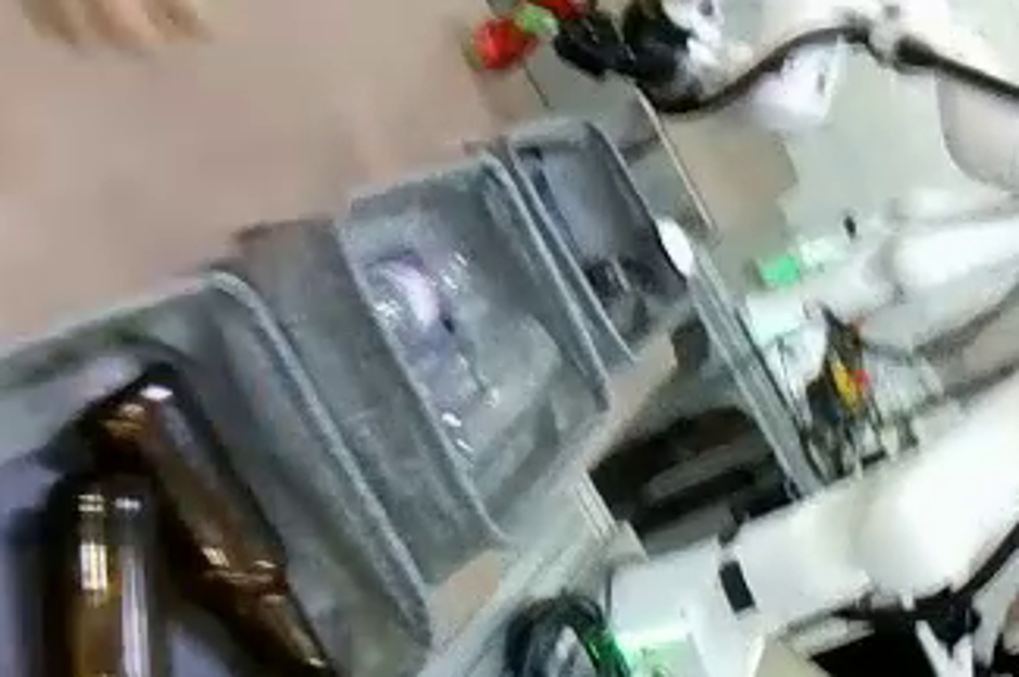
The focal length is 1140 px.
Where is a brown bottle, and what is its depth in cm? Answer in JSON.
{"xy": [148, 430], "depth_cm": 49.1}
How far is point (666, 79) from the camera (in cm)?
111.5
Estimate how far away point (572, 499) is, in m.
1.238
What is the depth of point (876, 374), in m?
2.513
